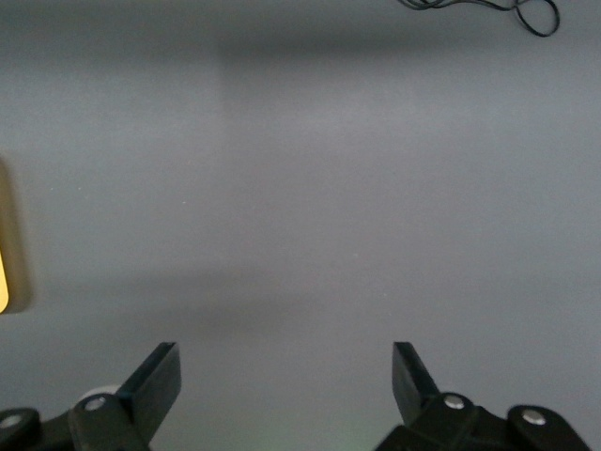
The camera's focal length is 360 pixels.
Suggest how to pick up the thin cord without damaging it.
Grip gently and avoid sharp bends
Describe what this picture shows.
Two black gripper fingers reach over a mostly empty grey surface, with a looped black cord at the top right and part of a yellow object at the left edge.
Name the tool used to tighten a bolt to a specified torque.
Torque wrench
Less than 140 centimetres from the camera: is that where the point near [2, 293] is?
yep
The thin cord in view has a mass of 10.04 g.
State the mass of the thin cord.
10.04 g
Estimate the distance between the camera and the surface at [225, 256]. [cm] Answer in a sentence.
The distance from the camera to the surface at [225, 256] comes out to 60.8 centimetres.
